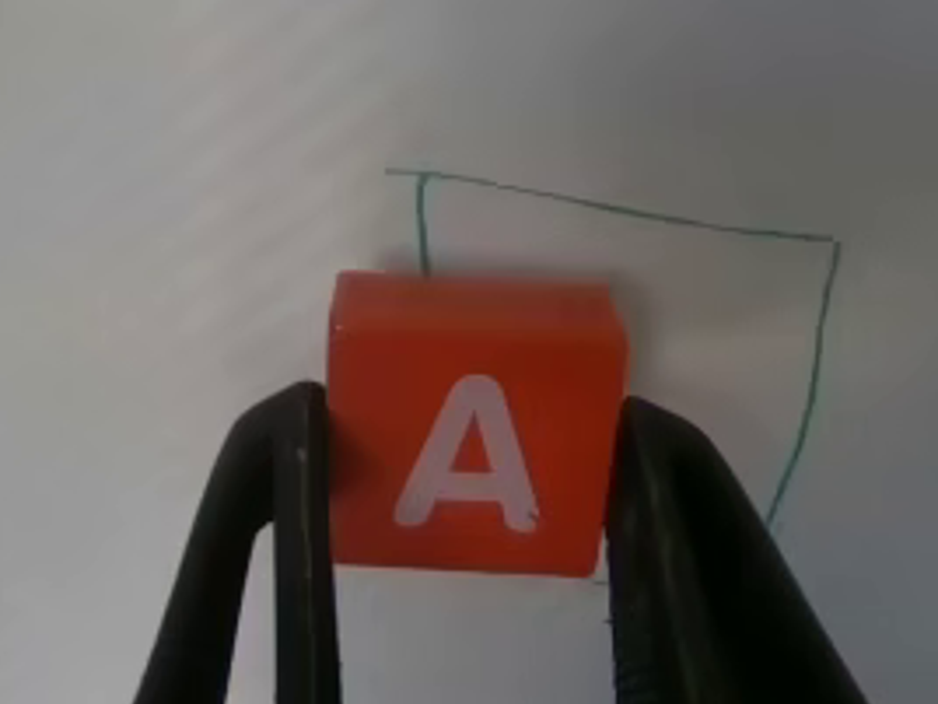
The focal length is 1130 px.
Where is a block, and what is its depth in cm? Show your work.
Location: (474, 380)
Edges: (335, 417), (615, 431)
Size in the image = √((615 - 335)² + (431 - 417)²) = 280 px
Physical size ≈ 2.9 cm
Depth = focal length · physical size / size in the image = 1130 · 2.9 / 280 = 11.7 cm
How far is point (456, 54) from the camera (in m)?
0.124
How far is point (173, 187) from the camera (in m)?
0.134
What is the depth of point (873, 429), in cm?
13.4
